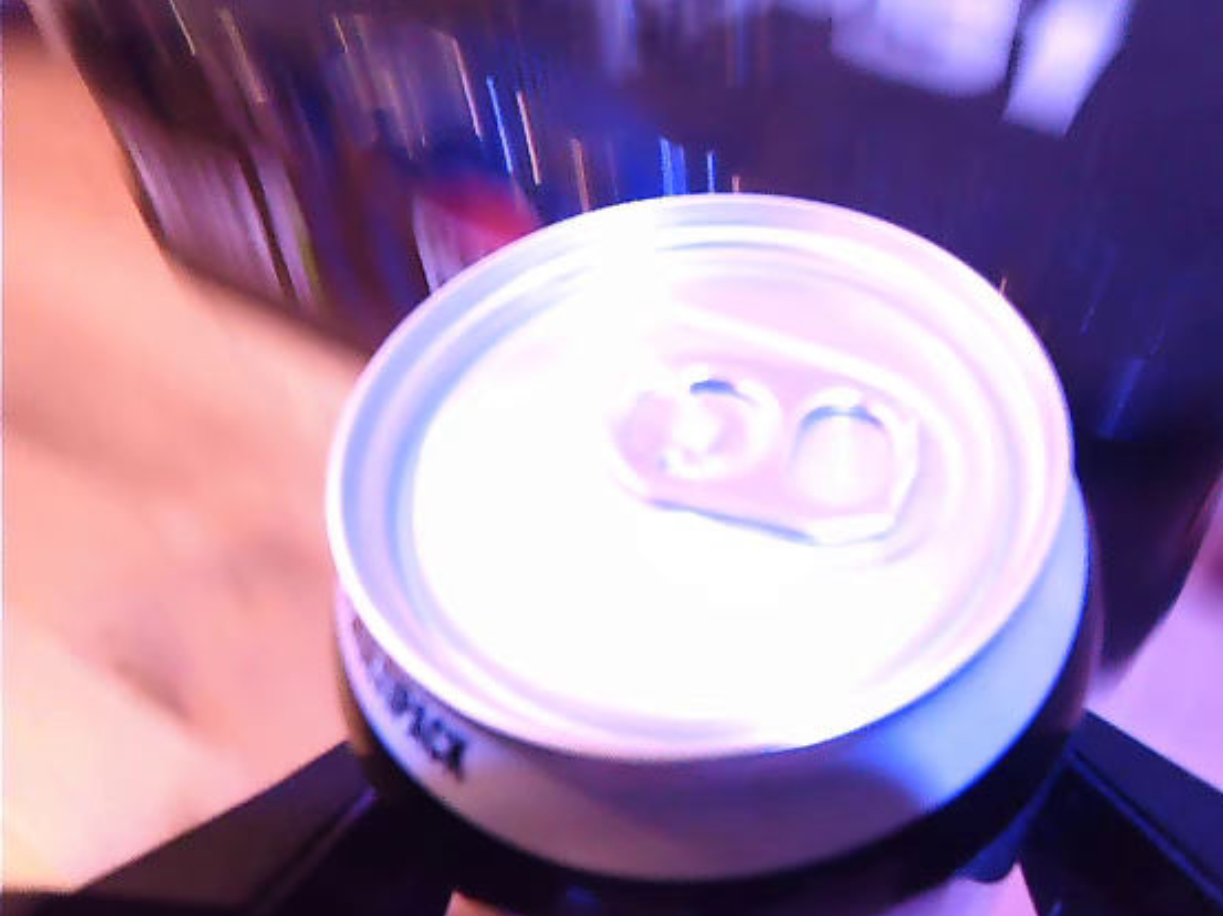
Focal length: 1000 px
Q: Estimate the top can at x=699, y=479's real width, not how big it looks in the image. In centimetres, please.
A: 6 centimetres
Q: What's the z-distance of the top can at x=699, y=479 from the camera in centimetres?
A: 8 centimetres
